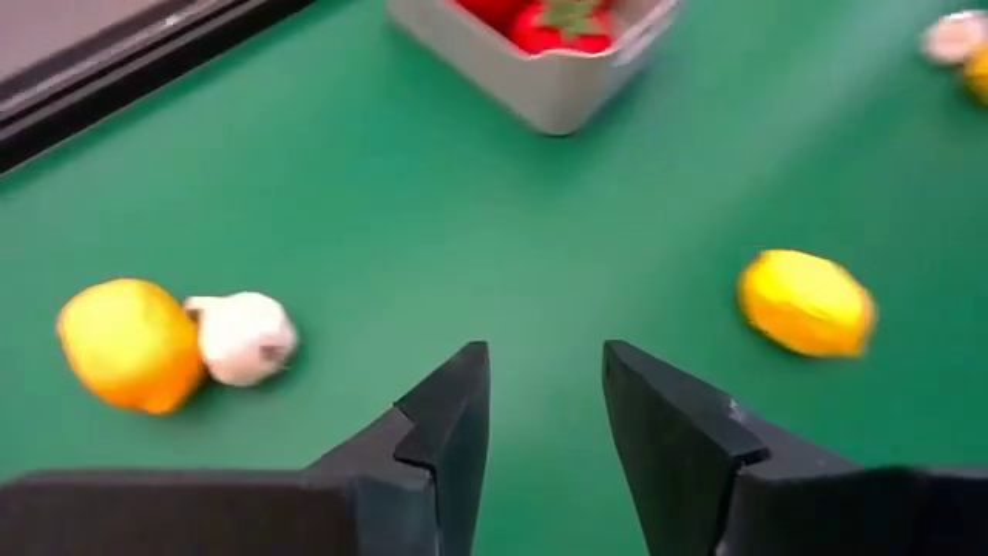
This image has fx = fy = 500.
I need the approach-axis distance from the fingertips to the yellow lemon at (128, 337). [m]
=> 0.110 meters
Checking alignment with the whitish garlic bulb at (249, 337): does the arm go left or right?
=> left
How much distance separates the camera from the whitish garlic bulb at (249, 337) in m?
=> 0.245 meters
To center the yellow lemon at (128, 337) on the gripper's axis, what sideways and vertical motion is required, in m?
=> 0.182 meters left; 0.047 meters down
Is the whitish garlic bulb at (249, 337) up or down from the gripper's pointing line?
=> down
